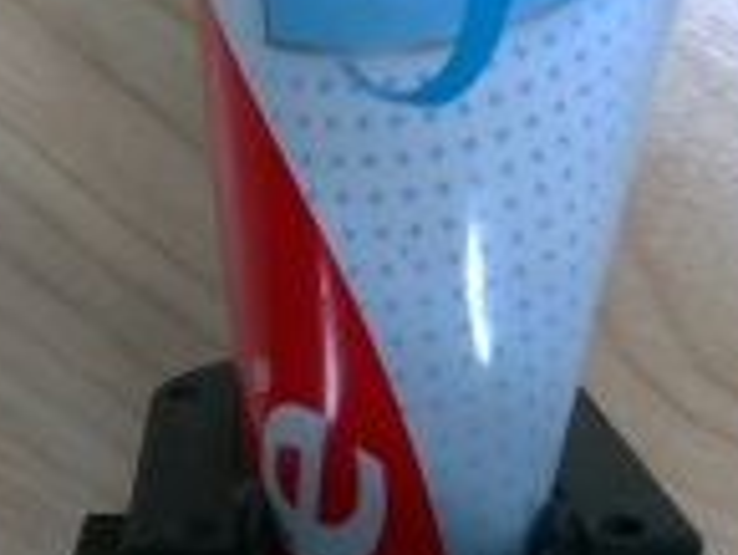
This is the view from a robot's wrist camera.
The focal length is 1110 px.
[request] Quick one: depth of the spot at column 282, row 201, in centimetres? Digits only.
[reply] 7.2
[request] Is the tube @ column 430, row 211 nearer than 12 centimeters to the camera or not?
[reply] Yes.
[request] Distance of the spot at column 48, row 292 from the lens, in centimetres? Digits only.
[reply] 11.4
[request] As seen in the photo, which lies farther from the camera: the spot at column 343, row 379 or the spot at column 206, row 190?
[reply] spot at column 206, row 190
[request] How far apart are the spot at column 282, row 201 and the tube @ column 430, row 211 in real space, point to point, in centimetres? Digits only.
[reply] 0.9
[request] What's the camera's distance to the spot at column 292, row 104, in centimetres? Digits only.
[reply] 7.0
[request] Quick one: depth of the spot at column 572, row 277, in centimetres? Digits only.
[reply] 7.6
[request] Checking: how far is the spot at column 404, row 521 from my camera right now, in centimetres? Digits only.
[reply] 7.5
